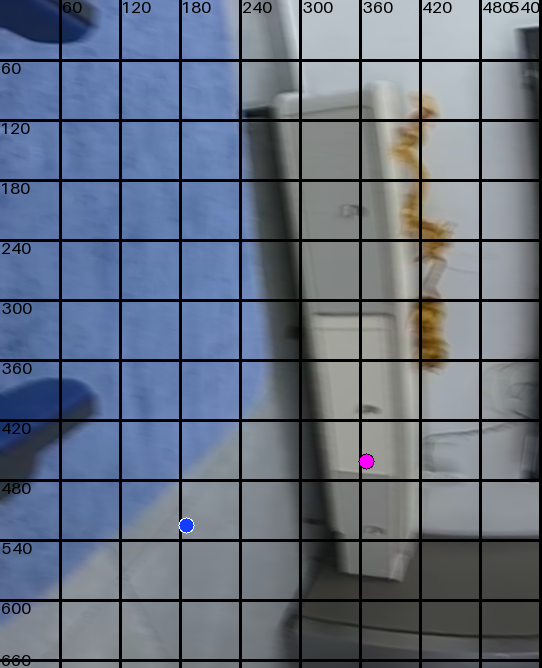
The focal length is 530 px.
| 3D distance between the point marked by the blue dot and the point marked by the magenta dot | 0.74 meters |
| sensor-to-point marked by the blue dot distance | 1.27 meters |
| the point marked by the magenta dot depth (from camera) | 1.78 meters |
